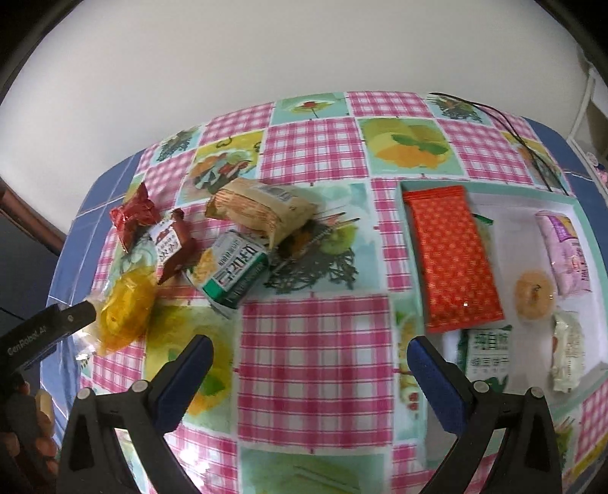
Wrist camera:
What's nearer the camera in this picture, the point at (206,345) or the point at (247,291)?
The point at (206,345)

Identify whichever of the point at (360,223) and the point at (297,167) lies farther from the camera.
The point at (297,167)

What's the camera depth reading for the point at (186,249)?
21.0 centimeters

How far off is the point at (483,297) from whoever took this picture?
12.9 centimeters

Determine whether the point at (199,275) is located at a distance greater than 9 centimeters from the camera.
Yes

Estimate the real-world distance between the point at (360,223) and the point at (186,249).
17.1 centimeters

